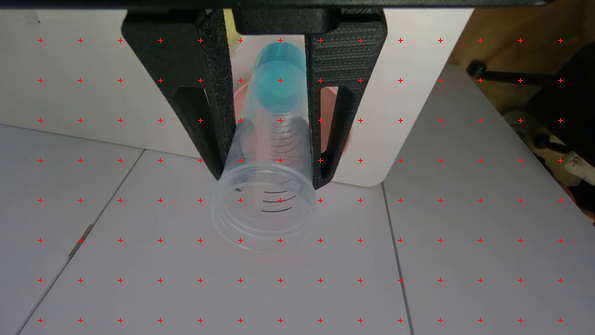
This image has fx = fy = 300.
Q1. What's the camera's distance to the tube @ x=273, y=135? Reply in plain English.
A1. 4.4 in, roughly.

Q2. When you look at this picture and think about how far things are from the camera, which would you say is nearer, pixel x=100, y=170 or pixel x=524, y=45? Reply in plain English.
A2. Pixel x=100, y=170, I think.

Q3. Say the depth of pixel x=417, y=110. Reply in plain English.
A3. Around 16.4 in.

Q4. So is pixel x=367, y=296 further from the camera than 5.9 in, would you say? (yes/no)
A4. yes

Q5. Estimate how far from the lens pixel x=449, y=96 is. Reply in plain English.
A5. It's roughly 34.3 in from the lens.

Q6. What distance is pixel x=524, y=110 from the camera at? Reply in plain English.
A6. It's about 48.5 in away.

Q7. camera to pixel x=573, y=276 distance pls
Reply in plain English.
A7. 17.9 in.

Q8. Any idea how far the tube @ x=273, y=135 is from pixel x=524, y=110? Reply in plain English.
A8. roughly 58.3 in

